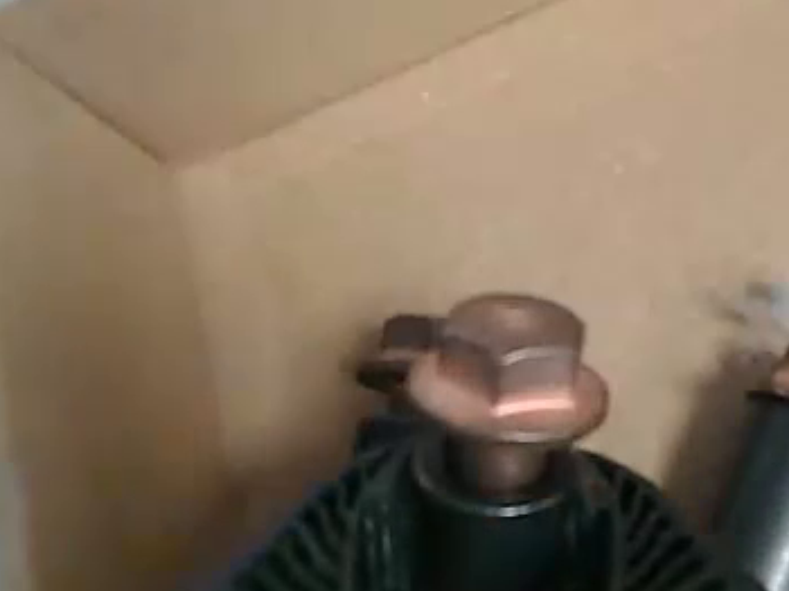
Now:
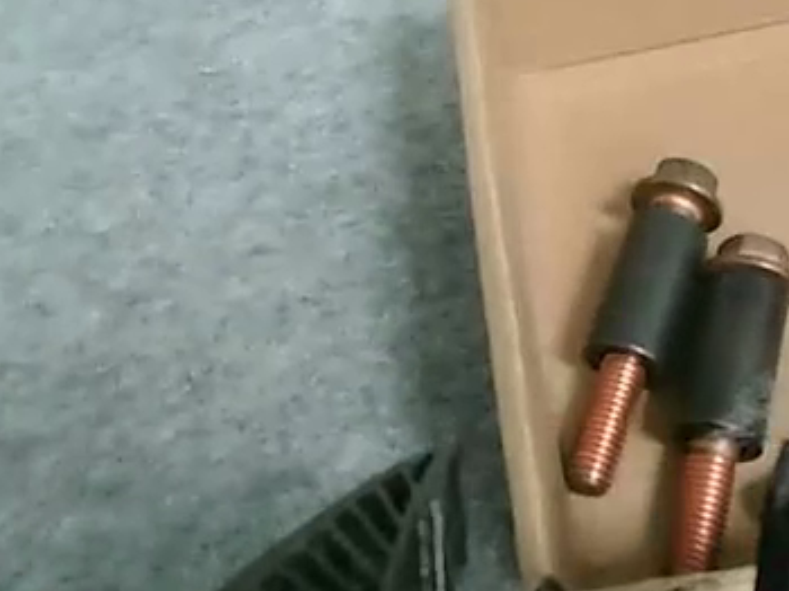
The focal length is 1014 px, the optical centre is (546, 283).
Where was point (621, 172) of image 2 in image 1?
[352, 312]
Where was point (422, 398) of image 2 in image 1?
out of view
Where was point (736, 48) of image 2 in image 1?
[485, 63]
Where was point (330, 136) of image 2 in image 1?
out of view
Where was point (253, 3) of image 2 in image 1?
out of view
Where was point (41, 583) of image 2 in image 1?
out of view
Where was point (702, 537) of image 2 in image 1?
out of view
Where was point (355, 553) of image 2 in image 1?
on the gripper
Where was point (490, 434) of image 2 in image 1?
out of view
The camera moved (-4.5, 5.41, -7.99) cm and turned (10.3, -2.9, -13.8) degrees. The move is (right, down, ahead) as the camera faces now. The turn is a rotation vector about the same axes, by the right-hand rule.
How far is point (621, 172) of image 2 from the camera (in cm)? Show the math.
Same point in image 1: (352, 312)
Lens distortion: small
With the camera's turn undone = (352, 312) rotated by (-10.3, 2.9, 13.8) degrees = (378, 453)
Shift in y = 453 - 172 = 281 px
Pixels from centre = 453 - 283 = 170 px
Depth = (focal length * move down - pixels from centre * move ahead) / shift = (1014 * 5.41 - 170 * (-7.99)) / 281 = (5485.74 - (-1358.3)) / 281 = 6844.04 / 281 = 24.4 cm
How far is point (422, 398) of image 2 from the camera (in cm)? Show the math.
Same point in image 1: out of view, so can't triangulate
Estimated depth ~ 21.7 cm
